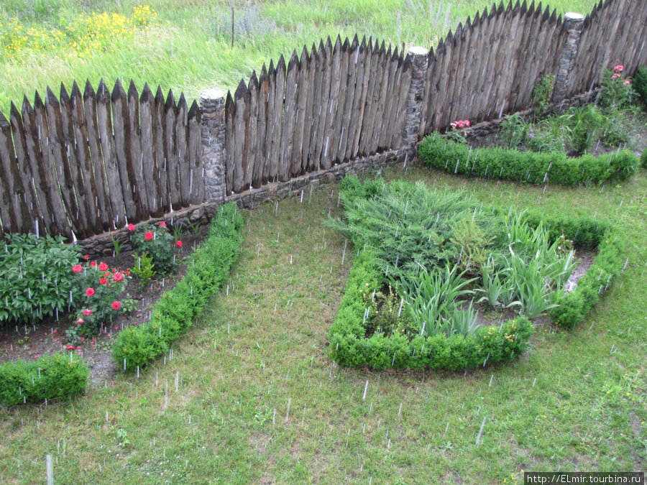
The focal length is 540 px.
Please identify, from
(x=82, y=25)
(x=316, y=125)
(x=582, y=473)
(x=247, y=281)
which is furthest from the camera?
(x=82, y=25)

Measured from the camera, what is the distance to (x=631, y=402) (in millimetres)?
5461

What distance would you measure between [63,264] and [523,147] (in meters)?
8.17

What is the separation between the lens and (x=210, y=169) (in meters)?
7.37

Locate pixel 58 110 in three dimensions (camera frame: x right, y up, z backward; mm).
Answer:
(-2909, 1452, -5949)

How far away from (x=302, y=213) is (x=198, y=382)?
3374 millimetres

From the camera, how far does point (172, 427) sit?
4.95 m

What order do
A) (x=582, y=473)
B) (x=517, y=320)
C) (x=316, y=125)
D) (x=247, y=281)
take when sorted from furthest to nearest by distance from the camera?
(x=316, y=125), (x=247, y=281), (x=517, y=320), (x=582, y=473)

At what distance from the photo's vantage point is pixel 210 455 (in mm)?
4750

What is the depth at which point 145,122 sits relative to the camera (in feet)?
21.7

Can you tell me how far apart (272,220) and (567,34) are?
7.21m

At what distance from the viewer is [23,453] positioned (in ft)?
15.2

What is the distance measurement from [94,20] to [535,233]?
36.7 ft

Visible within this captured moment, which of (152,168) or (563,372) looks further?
(152,168)

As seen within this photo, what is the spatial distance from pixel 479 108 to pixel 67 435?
8.69 metres

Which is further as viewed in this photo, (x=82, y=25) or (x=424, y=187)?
(x=82, y=25)

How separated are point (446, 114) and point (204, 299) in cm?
593

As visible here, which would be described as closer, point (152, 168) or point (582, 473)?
point (582, 473)

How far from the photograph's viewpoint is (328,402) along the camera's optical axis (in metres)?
5.32

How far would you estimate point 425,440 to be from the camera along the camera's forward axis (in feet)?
16.5

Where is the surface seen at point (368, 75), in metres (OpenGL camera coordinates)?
(0.70, 2.61, -8.44)

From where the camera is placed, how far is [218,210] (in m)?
7.45

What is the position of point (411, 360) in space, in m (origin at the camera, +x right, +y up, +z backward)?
(0.91, -1.22, -5.59)
